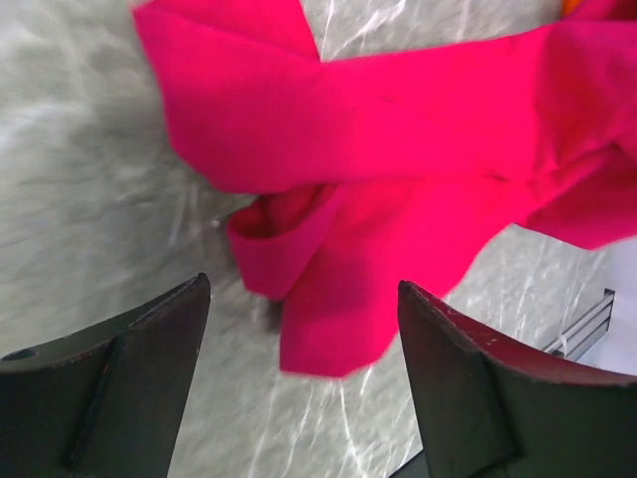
<question>Are you pointing at the cloth at pixel (388, 163) closely enough that the miss is under 20 mm? Yes or no?</question>
<answer>no</answer>
